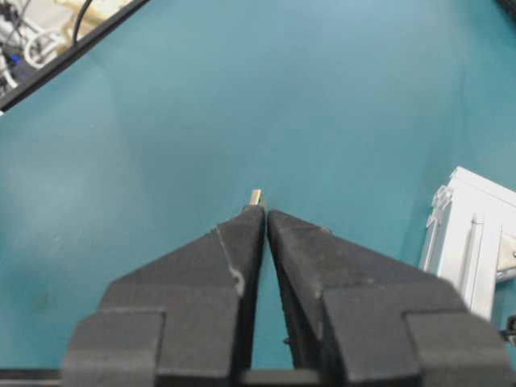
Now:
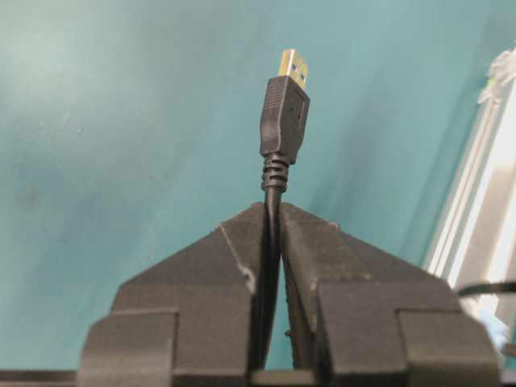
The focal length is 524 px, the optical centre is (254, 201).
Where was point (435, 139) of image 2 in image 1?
[393, 255]
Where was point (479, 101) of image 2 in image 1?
[427, 224]
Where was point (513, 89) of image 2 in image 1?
[451, 211]
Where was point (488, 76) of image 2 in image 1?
[432, 206]
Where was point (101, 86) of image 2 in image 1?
[110, 211]
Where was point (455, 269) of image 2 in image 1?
hidden
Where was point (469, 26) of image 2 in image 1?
[412, 169]
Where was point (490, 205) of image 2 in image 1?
hidden
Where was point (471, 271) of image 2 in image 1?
hidden
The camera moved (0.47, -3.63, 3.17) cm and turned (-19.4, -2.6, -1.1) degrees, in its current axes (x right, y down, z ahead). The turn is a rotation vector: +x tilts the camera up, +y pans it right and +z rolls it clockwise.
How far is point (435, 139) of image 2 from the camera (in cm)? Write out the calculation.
Same point in image 1: (393, 255)
Lens distortion: small
With the camera's turn undone = (393, 255) rotated by (19.4, 2.6, 1.1) degrees = (423, 78)
Shift in y = 78 - 139 = -61 px
Pixels from centre = 78 - 201 = -123 px
Depth = (focal length · move down - pixels from centre · move ahead) / shift = (524 · (-3.63) - (-123) · 3.17) / (-61) = (-1902.12 - (-389.91)) / (-61) = -1512.21 / (-61) = 24.8 cm
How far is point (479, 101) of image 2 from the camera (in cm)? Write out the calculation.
Same point in image 1: (427, 224)
Lens distortion: small
With the camera's turn undone = (427, 224) rotated by (19.4, 2.6, 1.1) degrees = (463, 45)
Shift in y = 45 - 101 = -56 px
Pixels from centre = 45 - 201 = -156 px
Depth = (focal length · move down - pixels from centre · move ahead) / shift = (524 · (-3.63) - (-156) · 3.17) / (-56) = (-1902.12 - (-494.52)) / (-56) = -1407.6 / (-56) = 25.1 cm
